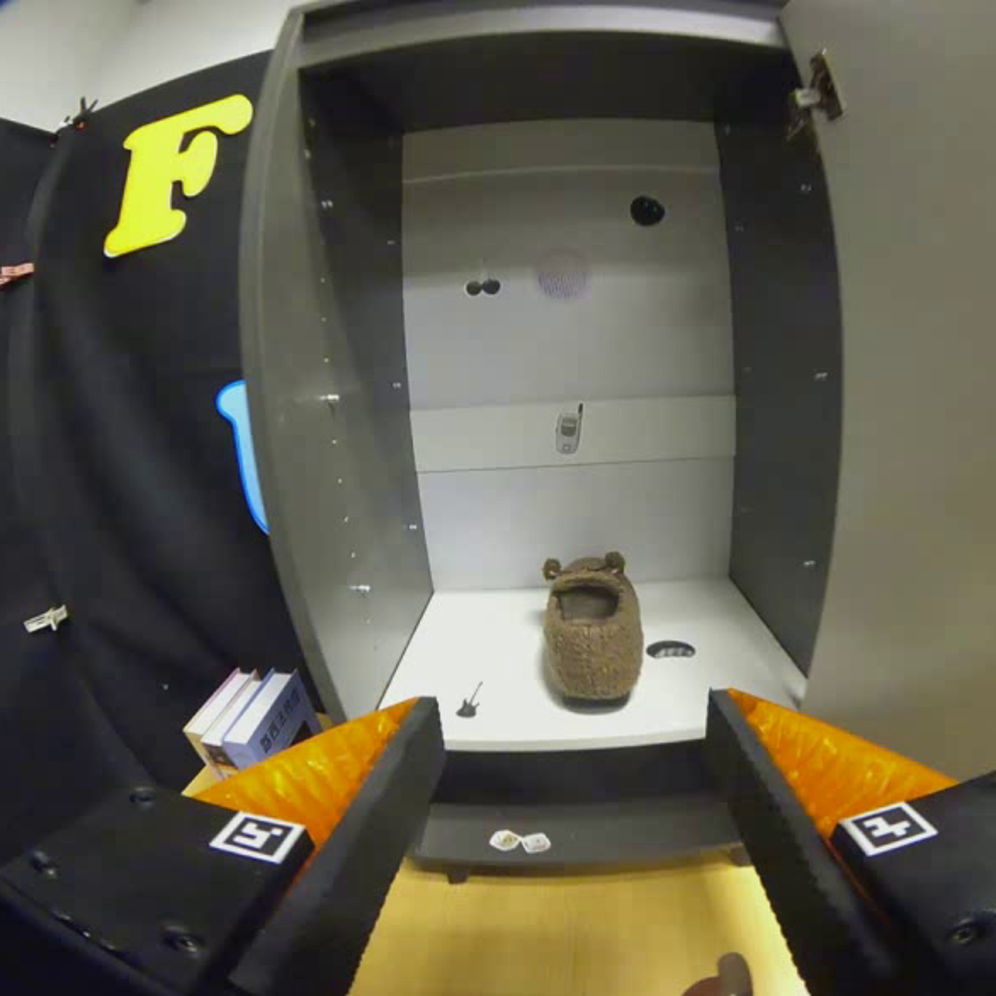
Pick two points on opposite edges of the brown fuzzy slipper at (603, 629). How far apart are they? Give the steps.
True size ≈ 7.3 cm
Edge pixels: (543, 629), (641, 629)
Apparent size = 641 - 543 = 98 px
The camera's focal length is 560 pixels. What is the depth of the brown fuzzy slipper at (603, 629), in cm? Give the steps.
Depth = focal length × true size / apparent size = 560 × 7.3 / 98 = 41.7 cm
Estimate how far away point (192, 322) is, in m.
0.643
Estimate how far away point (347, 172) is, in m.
0.362
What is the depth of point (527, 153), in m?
0.500
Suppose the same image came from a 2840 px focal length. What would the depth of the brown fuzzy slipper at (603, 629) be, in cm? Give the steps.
Depth = focal length × true size / apparent size = 2840 × 7.3 / 98 = 211.6 cm
